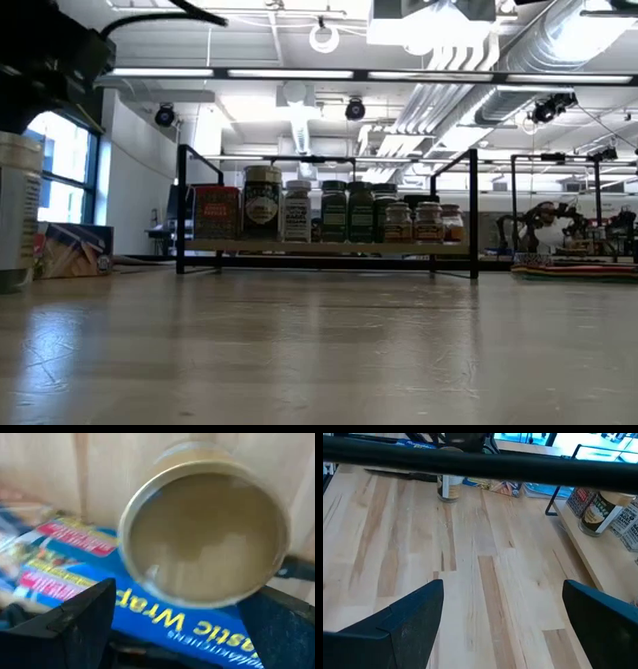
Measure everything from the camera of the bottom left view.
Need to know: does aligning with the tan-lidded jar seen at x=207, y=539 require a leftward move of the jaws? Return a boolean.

false

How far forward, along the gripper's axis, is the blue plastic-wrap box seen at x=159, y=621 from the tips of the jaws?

48 millimeters ahead.

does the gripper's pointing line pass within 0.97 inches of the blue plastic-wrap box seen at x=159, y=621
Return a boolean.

false

